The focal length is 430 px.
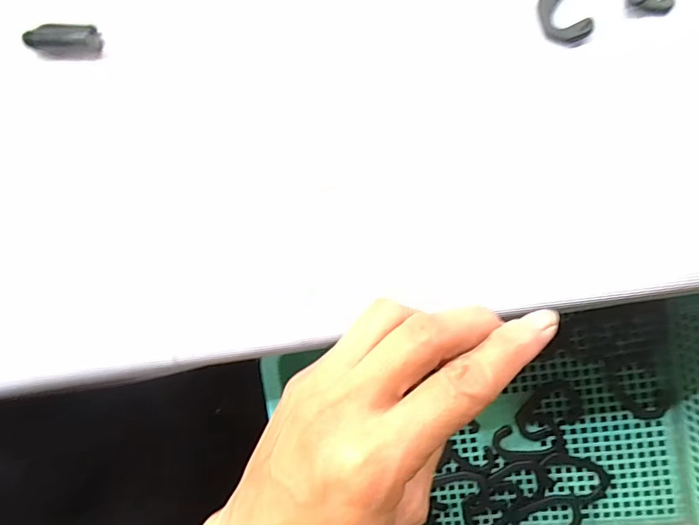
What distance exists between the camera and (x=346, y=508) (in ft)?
0.408

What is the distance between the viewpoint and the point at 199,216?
0.981 meters

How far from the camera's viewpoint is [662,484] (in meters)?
0.326

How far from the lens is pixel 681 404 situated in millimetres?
313

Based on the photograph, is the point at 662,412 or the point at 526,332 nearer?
the point at 526,332

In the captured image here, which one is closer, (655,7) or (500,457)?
(655,7)

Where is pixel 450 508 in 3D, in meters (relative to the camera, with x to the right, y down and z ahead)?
(0.083, 0.203, 0.353)

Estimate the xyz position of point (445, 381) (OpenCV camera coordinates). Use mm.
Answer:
(31, 38, 136)

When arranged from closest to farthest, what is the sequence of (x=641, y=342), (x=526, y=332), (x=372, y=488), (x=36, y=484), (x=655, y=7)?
(x=372, y=488), (x=526, y=332), (x=655, y=7), (x=641, y=342), (x=36, y=484)

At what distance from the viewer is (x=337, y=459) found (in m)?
0.126

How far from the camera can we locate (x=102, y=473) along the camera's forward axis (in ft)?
1.579

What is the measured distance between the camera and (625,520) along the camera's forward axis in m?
0.331

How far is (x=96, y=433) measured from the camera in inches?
18.83

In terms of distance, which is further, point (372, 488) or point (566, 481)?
point (566, 481)

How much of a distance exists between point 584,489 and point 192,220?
2.876 ft

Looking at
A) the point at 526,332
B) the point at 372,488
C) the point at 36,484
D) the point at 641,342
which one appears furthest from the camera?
the point at 36,484

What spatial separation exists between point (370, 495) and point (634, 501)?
1.054 feet

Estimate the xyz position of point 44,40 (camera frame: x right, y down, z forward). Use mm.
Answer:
(-157, -115, 220)

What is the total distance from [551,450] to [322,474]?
278 millimetres

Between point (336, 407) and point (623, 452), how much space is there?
1.006 feet

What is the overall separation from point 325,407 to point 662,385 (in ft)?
1.013

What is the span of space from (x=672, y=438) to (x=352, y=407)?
319mm

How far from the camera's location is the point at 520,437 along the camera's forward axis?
33.8 cm
